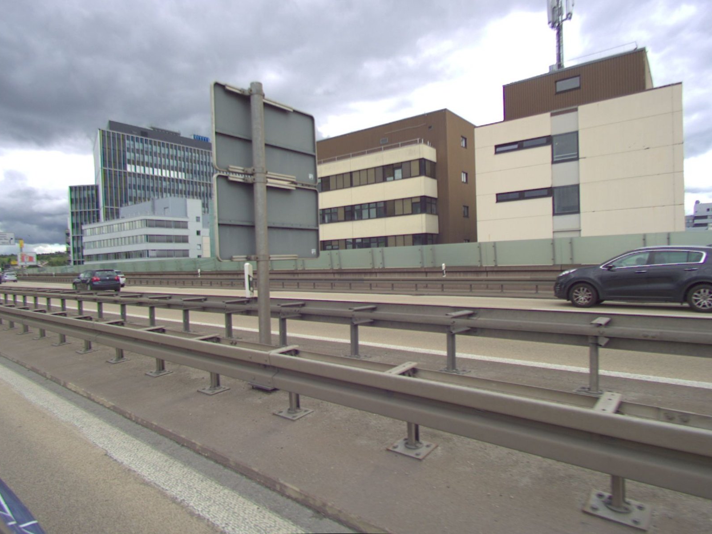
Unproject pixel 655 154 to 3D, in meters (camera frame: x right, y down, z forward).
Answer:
(21.12, -7.72, 31.96)

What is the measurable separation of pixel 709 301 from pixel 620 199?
83.5ft

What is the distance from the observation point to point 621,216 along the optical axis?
33232 mm

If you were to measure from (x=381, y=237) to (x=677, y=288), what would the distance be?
44.0 meters

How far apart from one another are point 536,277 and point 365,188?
39.8 metres

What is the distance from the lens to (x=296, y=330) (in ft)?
29.4

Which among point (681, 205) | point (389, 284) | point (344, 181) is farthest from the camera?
point (344, 181)

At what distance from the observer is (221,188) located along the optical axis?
4.56m

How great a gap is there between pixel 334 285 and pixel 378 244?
3269 cm

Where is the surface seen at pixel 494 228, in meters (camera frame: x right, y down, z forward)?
(11.95, -3.26, 38.68)

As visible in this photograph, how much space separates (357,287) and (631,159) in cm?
2347

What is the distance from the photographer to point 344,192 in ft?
190

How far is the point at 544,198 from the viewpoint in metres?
36.3

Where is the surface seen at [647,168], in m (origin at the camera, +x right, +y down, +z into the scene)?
(20.75, -6.79, 32.25)

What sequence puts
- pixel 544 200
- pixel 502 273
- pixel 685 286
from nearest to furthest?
pixel 685 286 → pixel 502 273 → pixel 544 200

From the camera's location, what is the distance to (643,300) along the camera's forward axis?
38.3 feet

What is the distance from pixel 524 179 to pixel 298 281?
22486mm

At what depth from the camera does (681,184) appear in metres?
31.1

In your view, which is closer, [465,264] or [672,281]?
[672,281]

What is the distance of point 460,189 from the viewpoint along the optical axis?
55946 millimetres

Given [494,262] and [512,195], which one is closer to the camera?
[494,262]

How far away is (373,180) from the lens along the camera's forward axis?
182ft

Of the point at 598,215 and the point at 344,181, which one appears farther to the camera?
the point at 344,181
